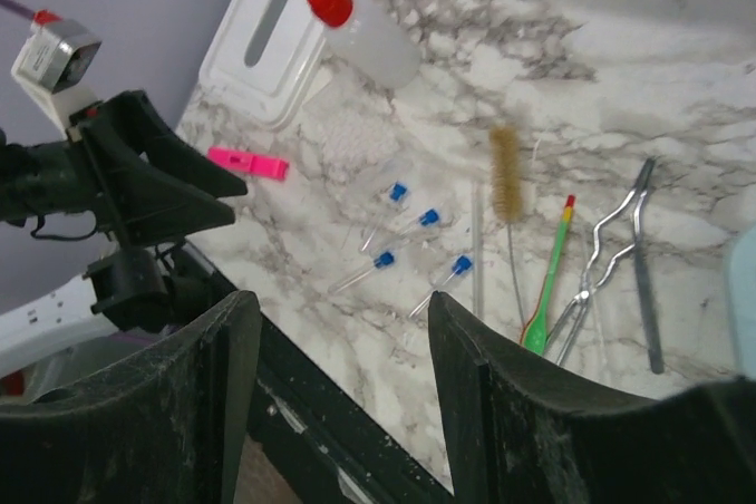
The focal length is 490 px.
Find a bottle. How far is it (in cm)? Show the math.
Location: (368, 40)
Opposite edges: (335, 52), (380, 8)
Apparent size = √((380 − 335)² + (52 − 8)²) = 63 px
True size ≈ 5.9 cm
Depth = focal length × true size ÷ apparent size = 490 × 5.9 ÷ 63 = 45.9 cm
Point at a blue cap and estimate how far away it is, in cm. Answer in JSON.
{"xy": [430, 216], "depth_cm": 47.2}
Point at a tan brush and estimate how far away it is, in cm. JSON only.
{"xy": [505, 168], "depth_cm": 43.5}
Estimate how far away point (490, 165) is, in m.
0.456
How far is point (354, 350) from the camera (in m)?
0.509
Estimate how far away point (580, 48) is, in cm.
42.5
